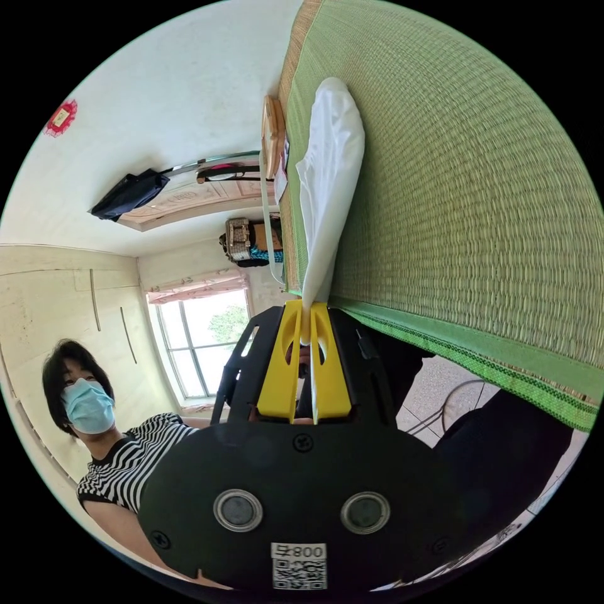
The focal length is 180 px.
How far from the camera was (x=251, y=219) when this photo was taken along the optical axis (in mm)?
2023

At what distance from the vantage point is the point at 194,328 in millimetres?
2812

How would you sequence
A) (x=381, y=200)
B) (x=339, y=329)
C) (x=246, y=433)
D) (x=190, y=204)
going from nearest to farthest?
(x=246, y=433) < (x=339, y=329) < (x=381, y=200) < (x=190, y=204)

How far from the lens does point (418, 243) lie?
12.0 centimetres

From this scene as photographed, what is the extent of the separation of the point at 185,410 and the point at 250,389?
13.799ft

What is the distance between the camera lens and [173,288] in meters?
2.43

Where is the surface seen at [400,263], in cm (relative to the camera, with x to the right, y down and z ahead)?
(8.8, -4.2, 14.6)

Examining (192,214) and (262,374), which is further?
(192,214)

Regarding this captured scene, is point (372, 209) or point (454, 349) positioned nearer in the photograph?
point (454, 349)

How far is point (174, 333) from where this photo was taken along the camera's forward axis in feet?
9.13

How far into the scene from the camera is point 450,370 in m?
0.55

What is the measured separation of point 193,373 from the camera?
3021mm

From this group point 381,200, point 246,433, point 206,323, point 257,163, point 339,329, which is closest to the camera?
point 246,433

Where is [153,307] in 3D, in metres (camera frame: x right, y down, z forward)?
(-2.737, -0.030, 2.552)

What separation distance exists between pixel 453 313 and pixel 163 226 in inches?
97.43

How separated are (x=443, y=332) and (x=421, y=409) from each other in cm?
92.8

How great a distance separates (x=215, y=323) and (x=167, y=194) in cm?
221.3

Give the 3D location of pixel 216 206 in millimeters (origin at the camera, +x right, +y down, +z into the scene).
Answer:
(-946, -1104, 1586)

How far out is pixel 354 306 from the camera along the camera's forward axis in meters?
0.24

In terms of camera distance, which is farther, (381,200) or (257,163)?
(257,163)

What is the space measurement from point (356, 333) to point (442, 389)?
0.83 meters

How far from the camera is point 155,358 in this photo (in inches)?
101.05

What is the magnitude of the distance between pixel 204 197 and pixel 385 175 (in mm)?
1834
